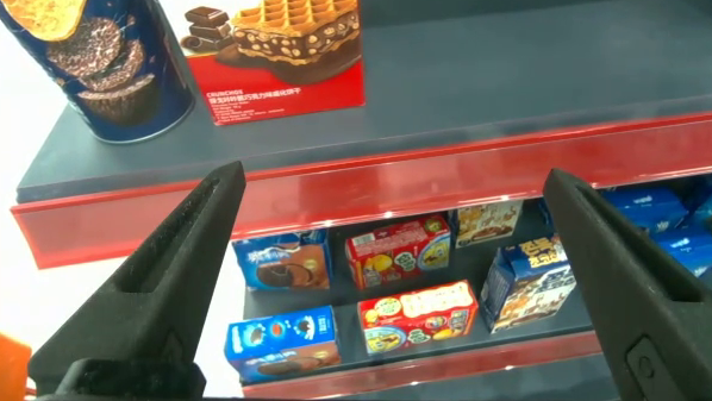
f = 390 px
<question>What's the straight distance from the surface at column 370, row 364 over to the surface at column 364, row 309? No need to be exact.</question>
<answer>3 inches.</answer>
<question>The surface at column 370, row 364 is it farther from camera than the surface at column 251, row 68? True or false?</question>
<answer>True.</answer>
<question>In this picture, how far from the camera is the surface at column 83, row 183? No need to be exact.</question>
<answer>8 inches.</answer>
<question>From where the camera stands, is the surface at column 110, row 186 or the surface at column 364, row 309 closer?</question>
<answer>The surface at column 110, row 186.</answer>
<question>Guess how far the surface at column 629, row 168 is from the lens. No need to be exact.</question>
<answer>9 inches.</answer>
